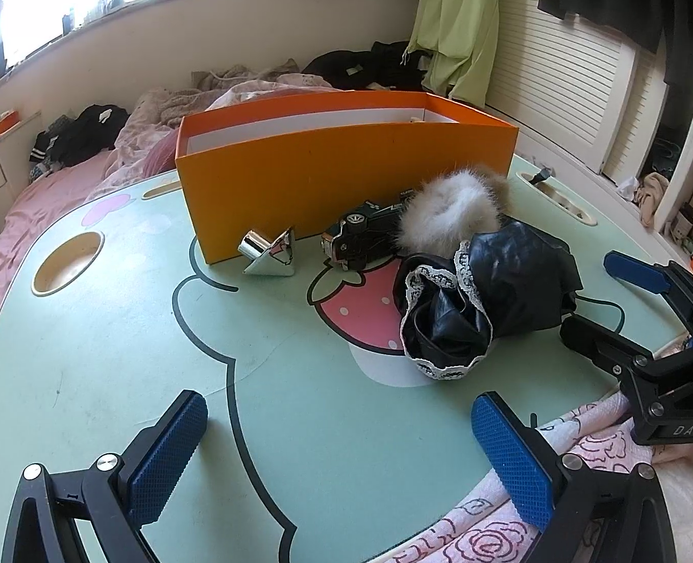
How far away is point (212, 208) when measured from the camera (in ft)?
0.50

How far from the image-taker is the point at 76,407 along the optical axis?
101 millimetres

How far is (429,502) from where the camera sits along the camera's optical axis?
0.09 metres

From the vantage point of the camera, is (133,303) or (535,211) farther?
(535,211)

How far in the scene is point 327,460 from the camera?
0.326 ft

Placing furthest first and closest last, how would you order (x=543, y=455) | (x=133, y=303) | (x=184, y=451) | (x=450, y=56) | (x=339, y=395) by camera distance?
(x=450, y=56)
(x=133, y=303)
(x=339, y=395)
(x=184, y=451)
(x=543, y=455)

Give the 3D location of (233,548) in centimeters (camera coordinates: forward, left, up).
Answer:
(7.1, 3.7, -8.8)

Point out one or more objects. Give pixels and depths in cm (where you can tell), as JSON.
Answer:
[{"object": "dark toy car", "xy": [365, 234], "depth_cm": 16.1}, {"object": "crumpled black lace-trimmed cloth", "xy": [483, 295]}, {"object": "open orange box", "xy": [340, 178], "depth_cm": 17.2}, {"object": "green lap table", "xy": [289, 423], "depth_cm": 11.0}]

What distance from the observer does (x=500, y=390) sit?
0.12 metres

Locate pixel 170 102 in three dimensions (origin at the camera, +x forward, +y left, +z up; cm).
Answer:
(87.6, 62.7, 66.8)

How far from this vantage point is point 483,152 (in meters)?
0.20

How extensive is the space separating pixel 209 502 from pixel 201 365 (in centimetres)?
6.2

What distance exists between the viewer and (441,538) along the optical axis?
71 mm

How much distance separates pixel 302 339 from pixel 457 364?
6.8 centimetres

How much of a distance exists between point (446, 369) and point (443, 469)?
0.04 metres

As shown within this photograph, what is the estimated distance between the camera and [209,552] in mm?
68

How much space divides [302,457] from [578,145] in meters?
1.06

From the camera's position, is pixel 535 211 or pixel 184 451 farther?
pixel 535 211
